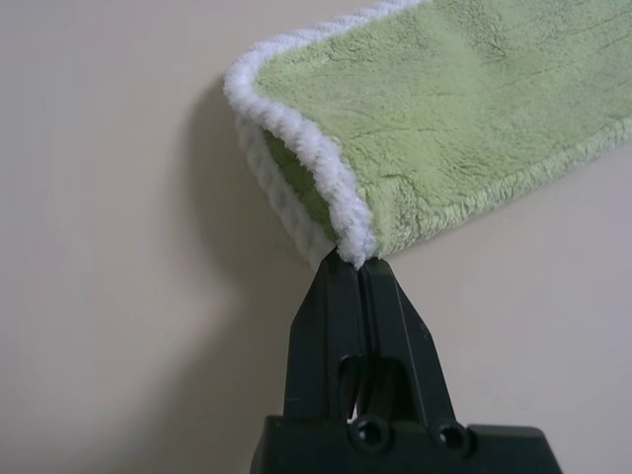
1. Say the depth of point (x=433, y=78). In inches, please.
5.6
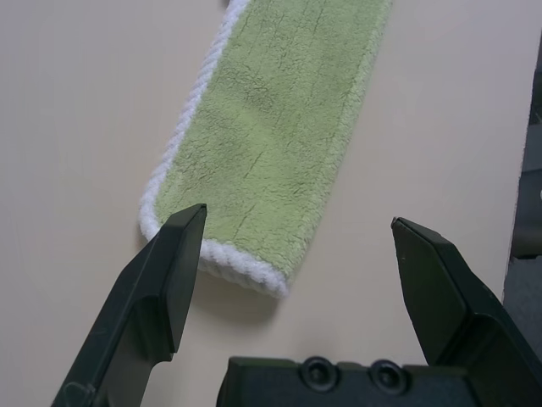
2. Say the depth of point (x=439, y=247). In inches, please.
3.8
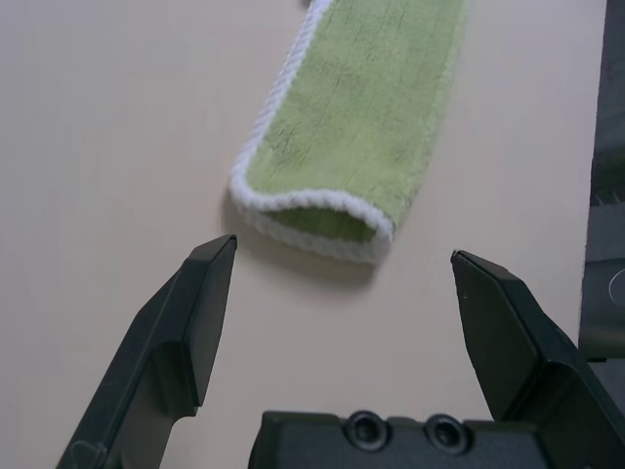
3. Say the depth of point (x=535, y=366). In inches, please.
3.1
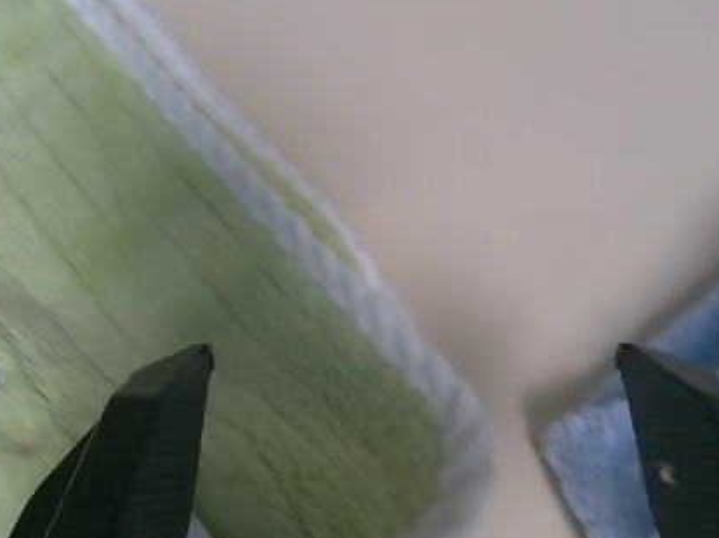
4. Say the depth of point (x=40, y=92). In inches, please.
7.5
